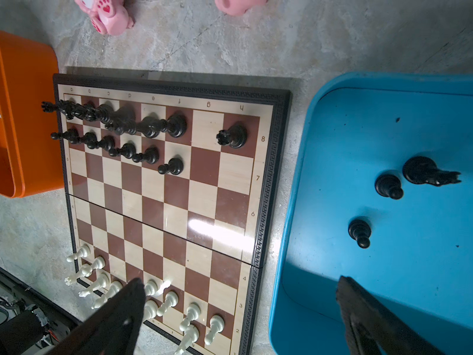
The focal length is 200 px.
Which way the pink kitty figurine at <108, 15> moves to reach the orange tray at <18, 173>, left or right in the image: left.
The correct sideways move for the gripper to line up with the blue tray at <437, 261> is to the right.
Vertical direction in the photo, the blue tray at <437, 261> to the orange tray at <18, 173>: up.
Toward the board at <179, 230>, the pink kitty figurine must move in the image in this vertical direction: down.
In the photo, the blue tray at <437, 261> appears, relative to the board at <179, 230>, more to the right.
the depth move for the blue tray at <437, 261> to reach the orange tray at <18, 173>, relative to the camera, is farther
